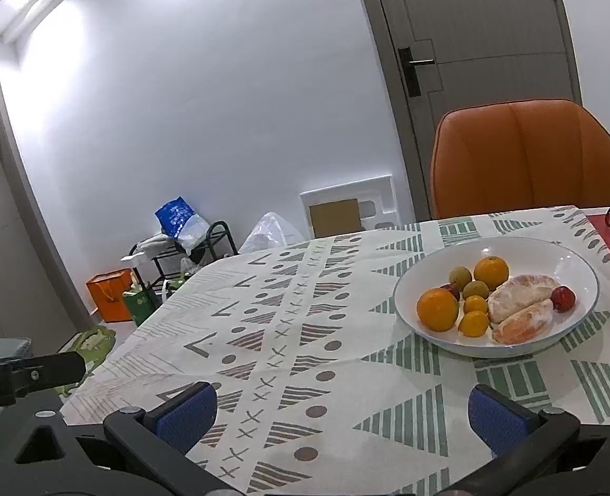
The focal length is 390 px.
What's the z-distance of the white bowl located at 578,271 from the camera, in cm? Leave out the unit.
32.5
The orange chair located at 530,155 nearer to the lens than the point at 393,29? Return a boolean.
True
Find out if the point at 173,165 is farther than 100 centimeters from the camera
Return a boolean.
True
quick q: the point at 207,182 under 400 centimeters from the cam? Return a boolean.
True
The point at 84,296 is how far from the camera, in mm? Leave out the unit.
2631
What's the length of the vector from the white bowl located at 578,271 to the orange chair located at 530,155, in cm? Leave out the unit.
54.7
